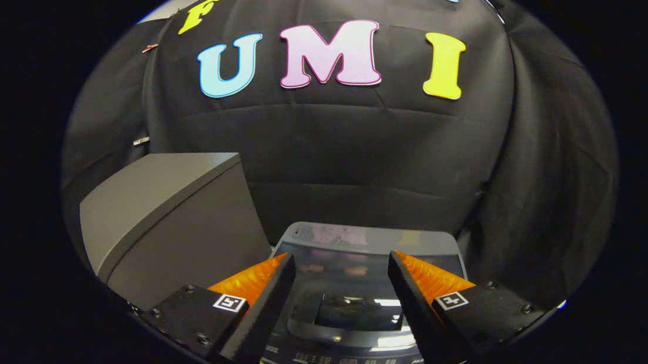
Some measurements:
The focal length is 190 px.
<question>Which is more close to camera, the black cloth wall located at 344,154 or pixel 415,85? Reply in plain English.</question>
<answer>Pixel 415,85 is closer to the camera.</answer>
<question>What's the range from the camera to pixel 475,176 (metres)? Reply in plain English.</question>
<answer>Around 0.514 metres.</answer>
<question>Give me the depth of pixel 392,170. I need it in metres. Reply in plain English.</question>
<answer>The depth is 0.560 metres.</answer>
<question>Depth reading at pixel 369,91 (metres)? Reply in plain English.</question>
<answer>It's roughly 0.449 metres from the lens.</answer>
